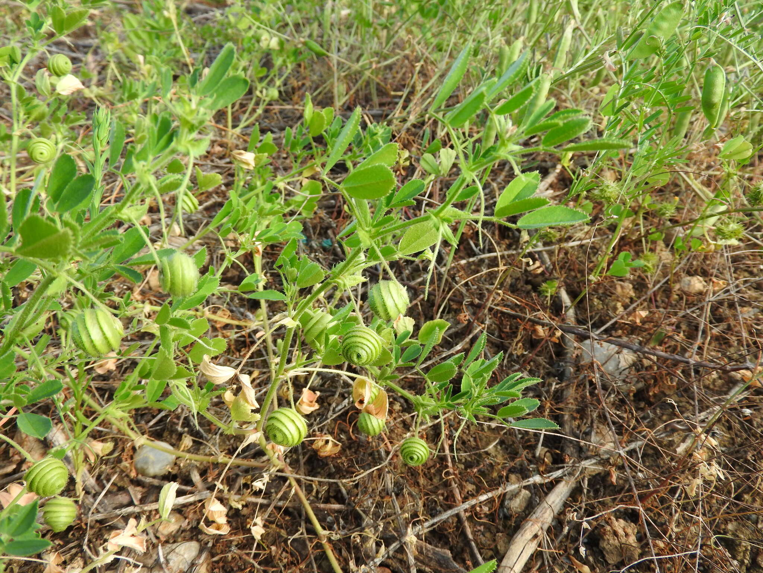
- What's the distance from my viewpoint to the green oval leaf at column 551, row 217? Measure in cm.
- Looks like 17.9 cm.
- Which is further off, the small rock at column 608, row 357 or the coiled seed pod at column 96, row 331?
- Looks like the small rock.
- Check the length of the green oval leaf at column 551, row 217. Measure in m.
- About 0.018 m, I think.
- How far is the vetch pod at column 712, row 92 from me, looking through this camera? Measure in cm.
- That's 24.0 cm.
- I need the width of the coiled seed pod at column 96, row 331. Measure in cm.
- Probably around 1.3 cm.
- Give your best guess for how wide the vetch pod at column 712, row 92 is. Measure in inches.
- Probably around 0.3 in.
